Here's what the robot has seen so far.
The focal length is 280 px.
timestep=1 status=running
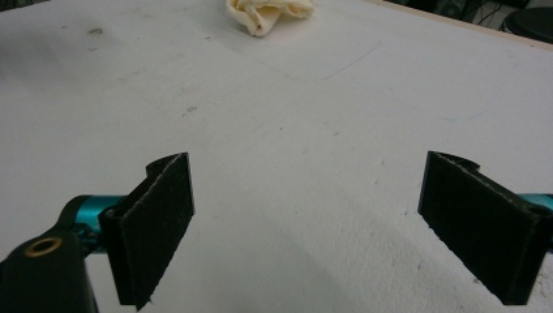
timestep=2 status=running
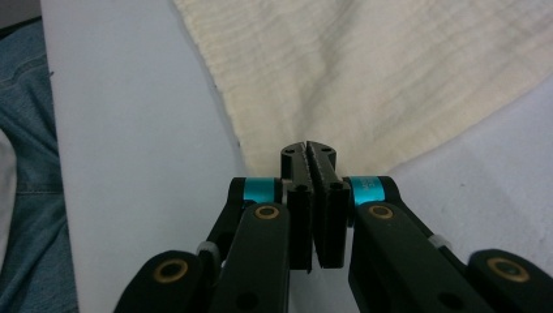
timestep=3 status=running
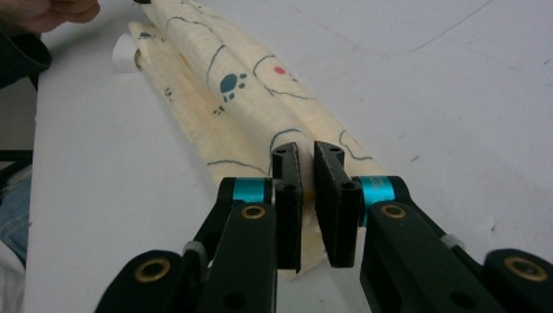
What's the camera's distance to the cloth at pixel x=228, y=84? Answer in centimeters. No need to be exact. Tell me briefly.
Approximately 17 cm.
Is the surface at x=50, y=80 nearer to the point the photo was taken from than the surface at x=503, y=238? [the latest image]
No
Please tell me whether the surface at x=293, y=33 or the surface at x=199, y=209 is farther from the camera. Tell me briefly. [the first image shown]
I'd go with the surface at x=293, y=33.
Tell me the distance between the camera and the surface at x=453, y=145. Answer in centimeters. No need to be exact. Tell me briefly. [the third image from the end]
Estimated at 21 cm.
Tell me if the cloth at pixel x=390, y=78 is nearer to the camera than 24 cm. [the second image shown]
Yes
